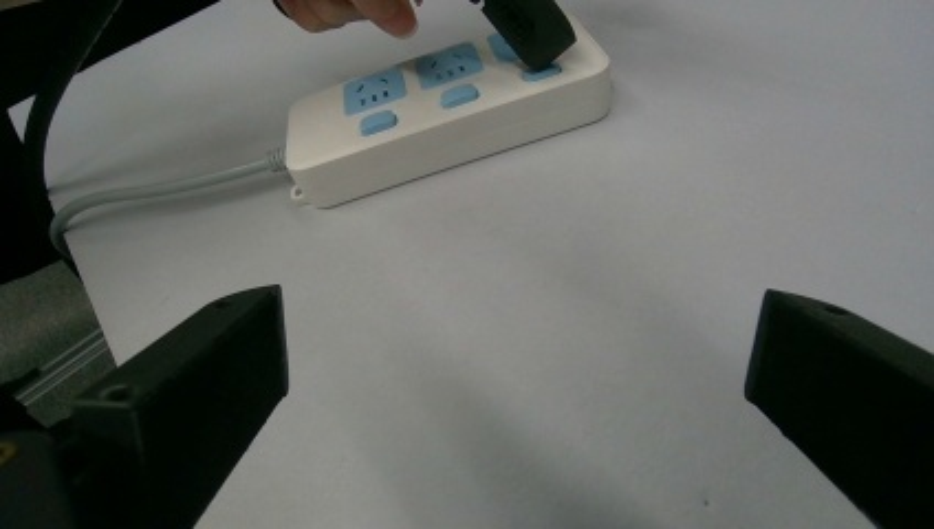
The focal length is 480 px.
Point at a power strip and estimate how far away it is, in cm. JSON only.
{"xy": [441, 109], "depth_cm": 23.1}
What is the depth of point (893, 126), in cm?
19.5
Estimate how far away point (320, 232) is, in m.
0.241
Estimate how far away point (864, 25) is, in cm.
23.7
